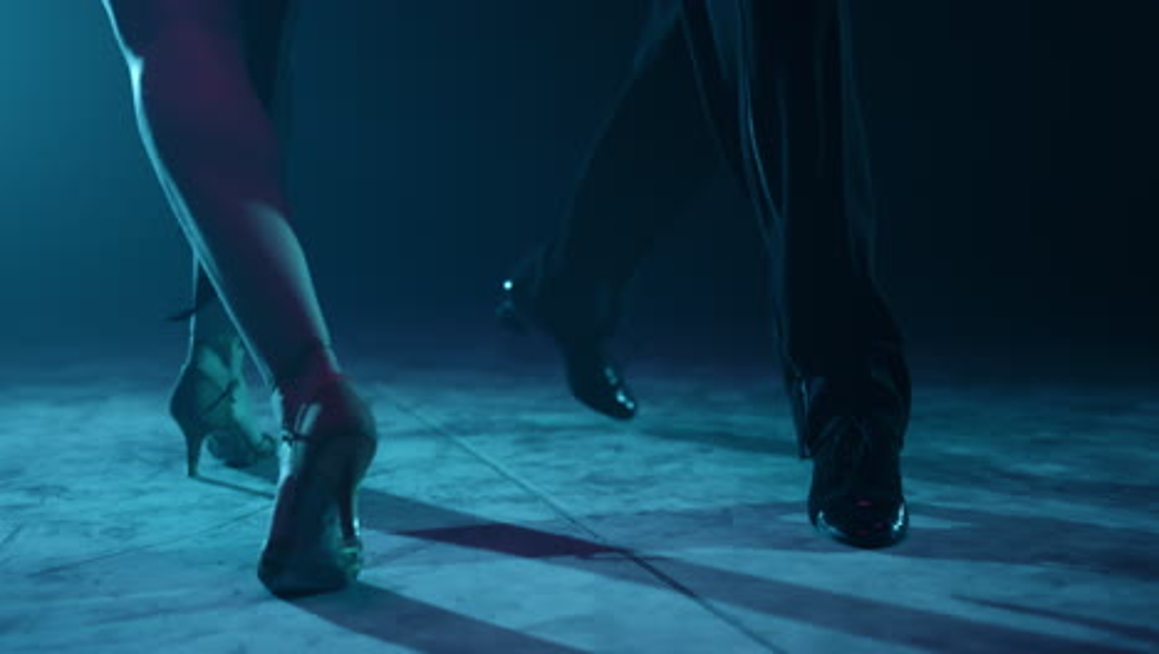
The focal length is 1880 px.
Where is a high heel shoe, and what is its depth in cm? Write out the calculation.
Pixel: (320, 494)
Edges: (300, 595), (340, 377)
Size in pixels = sqrt((340 - 300)^2 + (595 - 377)^2) = 222 px
Physical size ≈ 19.4 cm
Depth = focal length * physical size / size in pixels = 1880 * 19.4 / 222 = 164.3 cm
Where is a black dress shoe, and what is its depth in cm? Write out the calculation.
Pixel: (573, 350)
Edges: (503, 283), (635, 414)
Size in pixels = sqrt((635 - 503)^2 + (414 - 283)^2) = 186 px
Physical size ≈ 23.7 cm
Depth = focal length * physical size / size in pixels = 1880 * 23.7 / 186 = 239.5 cm
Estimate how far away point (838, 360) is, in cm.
181.3
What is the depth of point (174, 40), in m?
1.740
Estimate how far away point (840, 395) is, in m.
1.806
